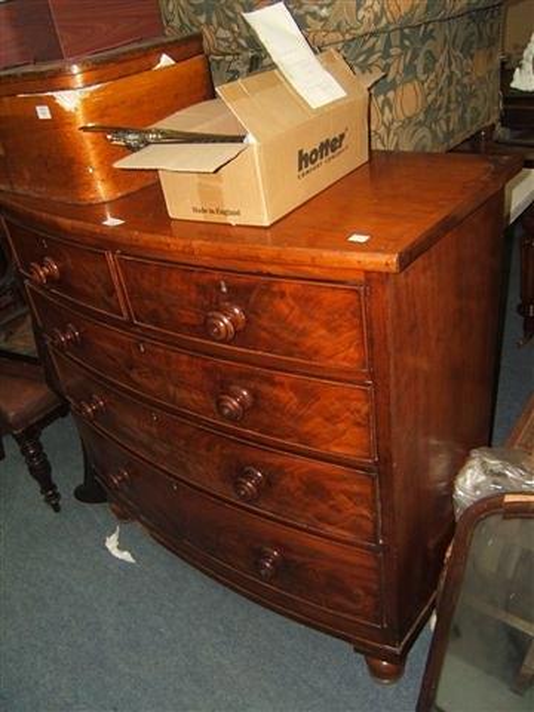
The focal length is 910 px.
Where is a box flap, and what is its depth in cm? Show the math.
Location: (282, 98)
Edges: (232, 110), (361, 80)
Size in the image = sqrt((361 - 232)^2 + (110 - 80)^2) = 132 px
Real size ≈ 23.9 cm
Distance = focal length * real size / size in the image = 910 * 23.9 / 132 = 164.8 cm
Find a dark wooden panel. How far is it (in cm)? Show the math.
Location: (435, 387)
Edges: (405, 625), (488, 200)
Size in the image = sqrt((488 - 405)^2 + (625 - 200)^2) = 433 px
Real size ≈ 87.2 cm
Distance = focal length * real size / size in the image = 910 * 87.2 / 433 = 183.3 cm
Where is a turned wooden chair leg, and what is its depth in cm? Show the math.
Location: (39, 465)
Edges: (24, 430), (58, 511)
Size in the image = sqrt((58 - 24)^2 + (511 - 430)^2) = 88 px
Real size ≈ 26.6 cm
Distance = focal length * real size / size in the image = 910 * 26.6 / 88 = 275.1 cm
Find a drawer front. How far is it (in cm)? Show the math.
Location: (223, 387)
Edges: (45, 331), (371, 435)
Size in the image = sqrt((371 - 45)^2 + (435 - 331)^2) = 342 px
Real size ≈ 68.5 cm
Distance = focal length * real size / size in the image = 910 * 68.5 / 342 = 182.3 cm
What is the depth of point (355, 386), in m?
1.663
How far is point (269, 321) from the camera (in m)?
1.678
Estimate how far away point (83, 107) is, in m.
1.850
